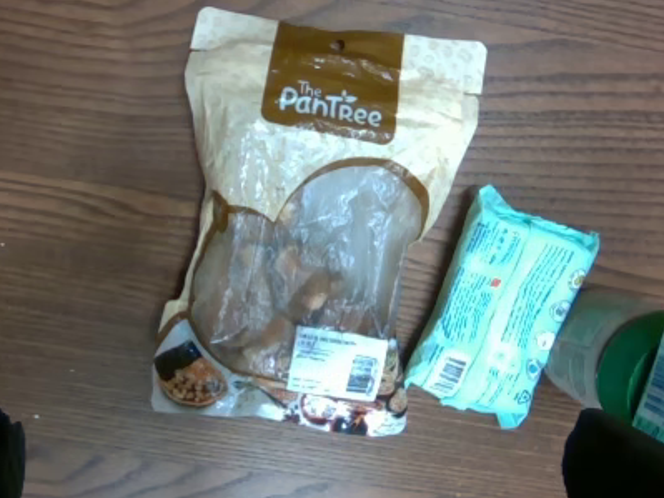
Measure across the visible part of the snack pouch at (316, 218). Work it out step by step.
True size ≈ 21.4 cm
Edge pixels: (291, 421), (339, 32)
Apparent size = √((339 − 291)² + (421 − 32)²) = 392 px
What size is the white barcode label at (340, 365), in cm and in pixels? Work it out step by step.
True size ≈ 4.8 cm
Edge pixels: (293, 357), (381, 372)
Apparent size = √((381 − 293)² + (372 − 357)²) = 89 px
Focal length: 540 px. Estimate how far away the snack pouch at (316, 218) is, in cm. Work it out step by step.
Depth = focal length × true size ÷ apparent size = 540 × 21.4 ÷ 392 = 29.5 cm
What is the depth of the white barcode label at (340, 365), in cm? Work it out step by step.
Depth = focal length × true size ÷ apparent size = 540 × 4.8 ÷ 89 = 29.1 cm
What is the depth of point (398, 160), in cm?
28.1
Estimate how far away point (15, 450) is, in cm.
9.6
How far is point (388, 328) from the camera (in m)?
0.287
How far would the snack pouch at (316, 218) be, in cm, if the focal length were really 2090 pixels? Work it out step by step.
Depth = focal length × true size ÷ apparent size = 2090 × 21.4 ÷ 392 = 114.1 cm
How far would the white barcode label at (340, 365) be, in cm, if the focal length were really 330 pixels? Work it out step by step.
Depth = focal length × true size ÷ apparent size = 330 × 4.8 ÷ 89 = 17.8 cm
